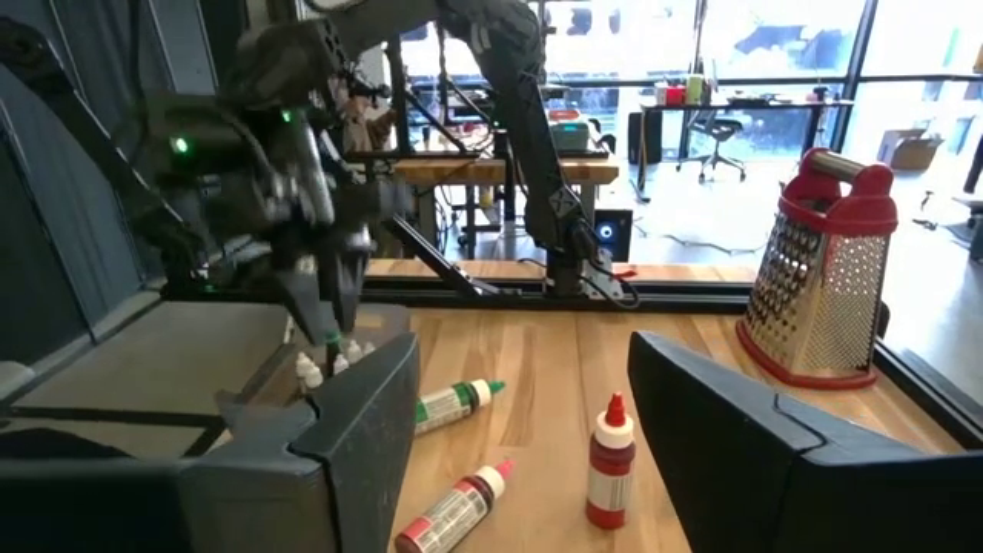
[request] A bar sliding in from the left side of the image would reach which one last, the red-capped bottle at 612,440 or the red-handled grater at 807,327?
[reply] the red-handled grater
[request] If a divider were set up midway between the red-capped bottle at 612,440 and the red-handled grater at 807,327, which compartment would the red-capped bottle at 612,440 end up in, from the camera's view: left or right?
[reply] left
[request] If this scene were split into depth-ordered layers for compositing, would the layer for the red-capped bottle at 612,440 sit below the layer for the red-handled grater at 807,327?
[reply] no
